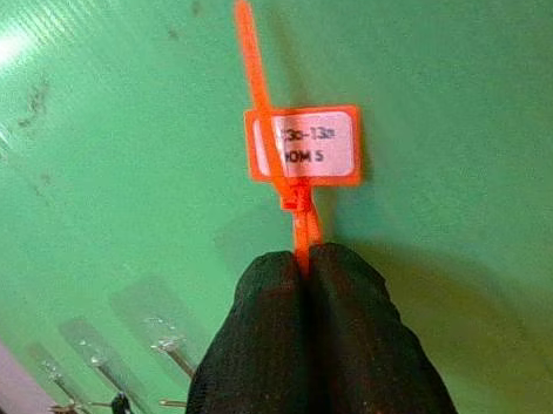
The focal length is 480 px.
### i need the depth for the orange key tag located at column 303, row 143
Use a full sentence.
From the viewpoint of this photo, the orange key tag located at column 303, row 143 is 9.1 centimetres away.

### What's the depth of pixel column 86, row 399 in this frame? Answer in a sentence.
The distance between the camera and pixel column 86, row 399 comes out to 30.9 centimetres.

### What's the range from the camera to pixel column 58, row 129? Tell me briefly.
The depth of pixel column 58, row 129 is 13.8 centimetres.

### Determine whether pixel column 177, row 90 is positioned farther from the camera than pixel column 535, row 262. Yes or no?
Yes

### Report the depth value at pixel column 349, row 270. Use a full sentence.
In this image, the depth of pixel column 349, row 270 is roughly 8.9 centimetres.

